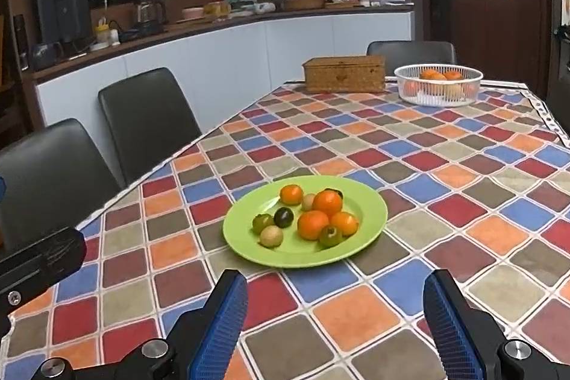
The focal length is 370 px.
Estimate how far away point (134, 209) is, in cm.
58.0
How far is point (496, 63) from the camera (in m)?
2.33
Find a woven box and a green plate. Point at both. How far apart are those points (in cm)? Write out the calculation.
Woven box: at (361, 72), depth ~ 111.5 cm
Green plate: at (294, 254), depth ~ 43.1 cm
Offset in the image plane ~ 43.3 cm
Depth offset = 111.5 - 43.1 = 68.4 cm
Total distance = sqrt(offset in the image plane**2 + depth offset**2) = sqrt(43.3**2 + 68.4**2) = 81.0 cm
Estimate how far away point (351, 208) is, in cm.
52.5
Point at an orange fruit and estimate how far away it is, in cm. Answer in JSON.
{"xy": [311, 222], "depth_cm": 45.6}
